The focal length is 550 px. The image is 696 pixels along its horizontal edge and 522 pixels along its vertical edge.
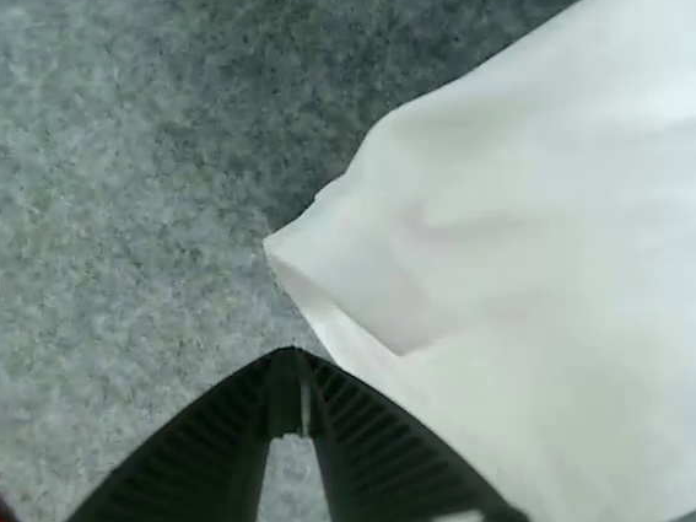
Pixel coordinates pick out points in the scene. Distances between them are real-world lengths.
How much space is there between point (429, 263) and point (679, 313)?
74 mm

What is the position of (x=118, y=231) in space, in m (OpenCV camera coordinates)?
(-0.066, -0.008, 0.158)

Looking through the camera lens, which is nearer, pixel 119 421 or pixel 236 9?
pixel 236 9

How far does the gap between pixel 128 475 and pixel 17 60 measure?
0.115 metres

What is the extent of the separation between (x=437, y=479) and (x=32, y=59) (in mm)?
140

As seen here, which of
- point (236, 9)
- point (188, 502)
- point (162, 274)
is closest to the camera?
point (188, 502)

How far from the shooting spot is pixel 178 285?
0.164 metres

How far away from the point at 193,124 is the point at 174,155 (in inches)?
0.39

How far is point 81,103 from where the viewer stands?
0.146m

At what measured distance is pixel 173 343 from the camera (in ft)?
0.560

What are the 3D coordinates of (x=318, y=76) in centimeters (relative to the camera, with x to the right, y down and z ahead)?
(-0.8, -4.8, 14.6)

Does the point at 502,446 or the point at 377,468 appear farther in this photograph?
the point at 502,446

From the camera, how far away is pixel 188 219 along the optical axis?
0.515 ft

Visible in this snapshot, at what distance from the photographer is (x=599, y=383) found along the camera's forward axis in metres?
0.157

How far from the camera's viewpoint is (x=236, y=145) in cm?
15.1

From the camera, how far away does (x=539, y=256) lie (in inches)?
5.80

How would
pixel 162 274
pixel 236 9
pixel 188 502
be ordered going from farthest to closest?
pixel 162 274, pixel 236 9, pixel 188 502

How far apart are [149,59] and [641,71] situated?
4.94 inches

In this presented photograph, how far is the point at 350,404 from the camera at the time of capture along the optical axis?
107 millimetres

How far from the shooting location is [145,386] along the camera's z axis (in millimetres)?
176

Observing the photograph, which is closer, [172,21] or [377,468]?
[377,468]

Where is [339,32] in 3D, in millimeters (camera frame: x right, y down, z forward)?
(-2, -58, 143)

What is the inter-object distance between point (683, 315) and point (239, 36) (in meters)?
0.143
